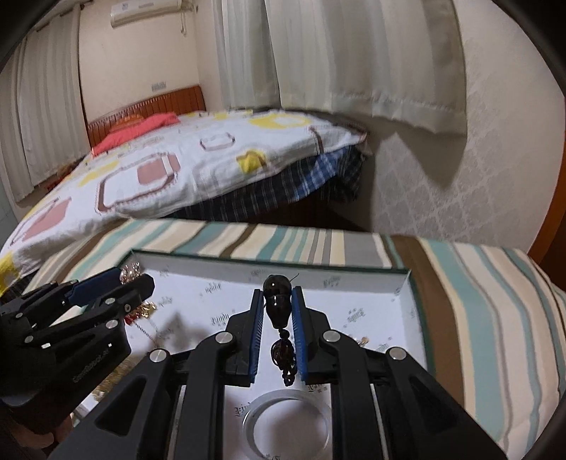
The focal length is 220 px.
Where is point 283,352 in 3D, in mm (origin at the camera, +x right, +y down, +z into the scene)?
(4, 58, 104)

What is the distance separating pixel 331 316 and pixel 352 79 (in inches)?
29.08

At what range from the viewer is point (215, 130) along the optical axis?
726 millimetres

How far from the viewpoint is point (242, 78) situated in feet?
3.210

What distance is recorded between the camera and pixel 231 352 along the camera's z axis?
0.071 meters

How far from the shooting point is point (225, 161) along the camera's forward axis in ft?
1.866

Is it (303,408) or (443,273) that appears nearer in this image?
(303,408)

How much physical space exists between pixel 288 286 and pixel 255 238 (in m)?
0.205

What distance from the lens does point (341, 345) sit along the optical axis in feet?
0.222

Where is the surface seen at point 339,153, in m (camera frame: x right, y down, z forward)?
(0.210, -0.293, 0.648)

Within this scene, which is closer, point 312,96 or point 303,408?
point 303,408

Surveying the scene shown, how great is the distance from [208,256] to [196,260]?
1.5 cm

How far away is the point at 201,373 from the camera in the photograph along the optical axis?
0.055 metres

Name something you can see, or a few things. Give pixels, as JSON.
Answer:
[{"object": "translucent pale bangle", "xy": [287, 414]}, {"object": "knotted black cord", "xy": [278, 304]}]

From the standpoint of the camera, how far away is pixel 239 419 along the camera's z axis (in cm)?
12.3

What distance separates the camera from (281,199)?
69.2cm

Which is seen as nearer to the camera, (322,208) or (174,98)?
(322,208)

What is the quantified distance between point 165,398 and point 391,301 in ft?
0.689
